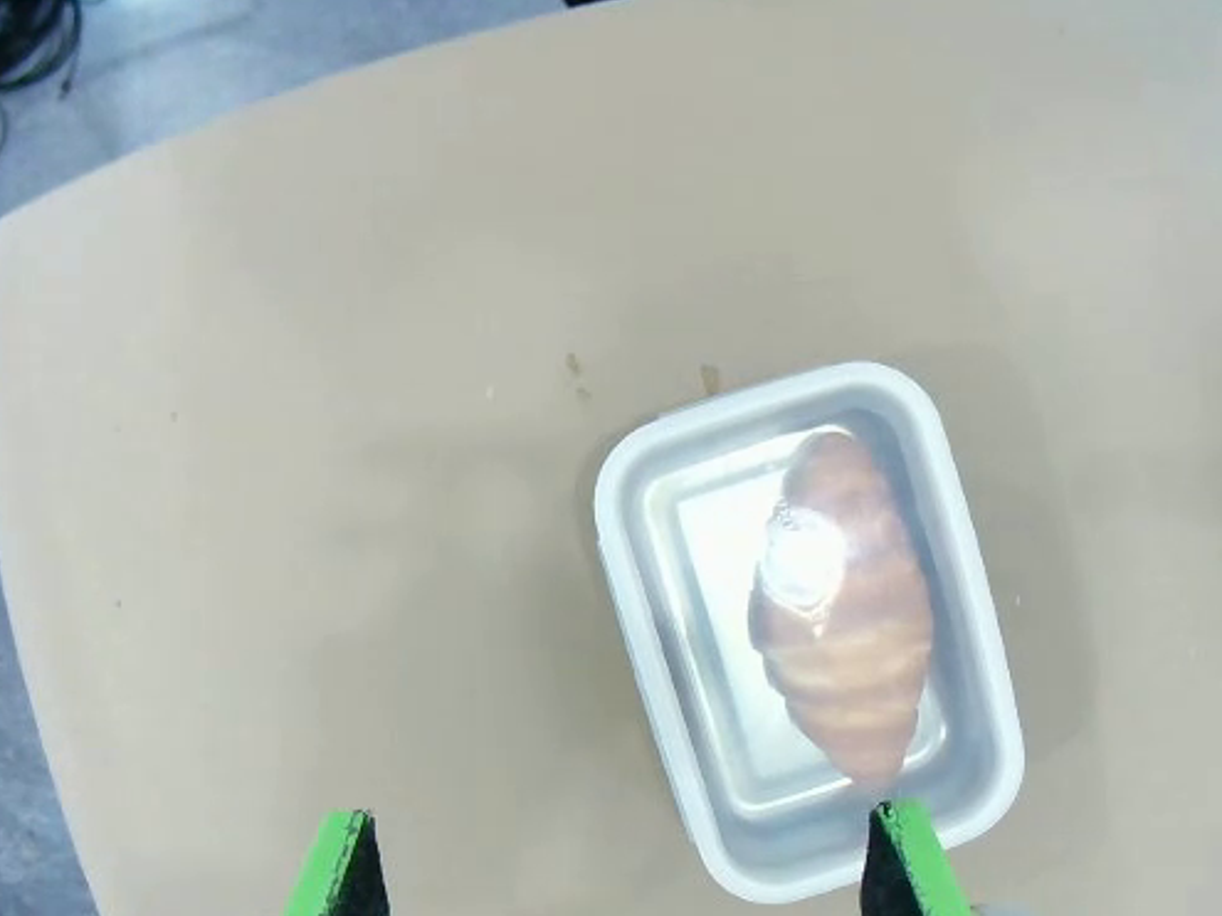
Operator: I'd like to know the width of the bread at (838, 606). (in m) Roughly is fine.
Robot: Best guess: 0.07 m.
